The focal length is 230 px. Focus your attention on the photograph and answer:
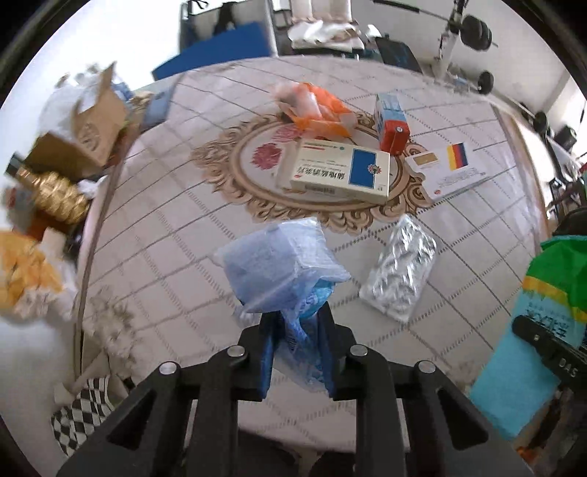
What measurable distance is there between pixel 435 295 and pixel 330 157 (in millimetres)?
231

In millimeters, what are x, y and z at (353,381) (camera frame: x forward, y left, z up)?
(63, -19, -43)

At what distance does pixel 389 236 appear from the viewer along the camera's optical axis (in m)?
0.265

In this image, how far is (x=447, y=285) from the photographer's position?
238 mm

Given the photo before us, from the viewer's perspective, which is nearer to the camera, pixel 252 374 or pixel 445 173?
pixel 252 374

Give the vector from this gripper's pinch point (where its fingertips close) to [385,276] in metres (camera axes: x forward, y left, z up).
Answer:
(0.122, -0.107, 0.002)

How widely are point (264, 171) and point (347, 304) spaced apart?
21.5 centimetres

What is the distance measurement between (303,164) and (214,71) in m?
0.436

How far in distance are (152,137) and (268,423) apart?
573mm

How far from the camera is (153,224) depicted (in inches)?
12.46

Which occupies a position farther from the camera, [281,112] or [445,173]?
[281,112]

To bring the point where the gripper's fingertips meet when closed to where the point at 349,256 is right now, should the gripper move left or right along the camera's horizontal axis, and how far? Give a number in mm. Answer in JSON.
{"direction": "right", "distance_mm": 65}

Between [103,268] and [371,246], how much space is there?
0.466 meters

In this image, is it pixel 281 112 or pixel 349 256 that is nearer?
pixel 349 256

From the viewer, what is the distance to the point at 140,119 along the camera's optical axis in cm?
39.5

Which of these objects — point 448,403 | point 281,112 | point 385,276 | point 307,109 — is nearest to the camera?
point 448,403

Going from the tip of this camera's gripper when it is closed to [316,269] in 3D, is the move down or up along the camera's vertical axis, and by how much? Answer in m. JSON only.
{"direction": "up", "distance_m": 0.027}

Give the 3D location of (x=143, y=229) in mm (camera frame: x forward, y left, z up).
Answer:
(317, 258, 34)

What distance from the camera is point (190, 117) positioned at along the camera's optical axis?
377 mm

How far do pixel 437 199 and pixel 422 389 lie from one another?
29.2cm

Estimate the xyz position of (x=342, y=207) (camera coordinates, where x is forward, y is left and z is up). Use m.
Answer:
(0.283, -0.060, 0.053)

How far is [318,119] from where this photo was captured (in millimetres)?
300

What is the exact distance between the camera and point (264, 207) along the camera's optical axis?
0.296m

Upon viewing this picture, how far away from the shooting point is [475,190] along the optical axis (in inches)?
10.37

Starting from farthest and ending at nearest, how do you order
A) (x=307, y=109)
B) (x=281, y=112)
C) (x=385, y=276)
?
(x=281, y=112) > (x=307, y=109) > (x=385, y=276)

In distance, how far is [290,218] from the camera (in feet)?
0.939

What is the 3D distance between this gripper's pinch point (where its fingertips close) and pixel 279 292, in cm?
5.2
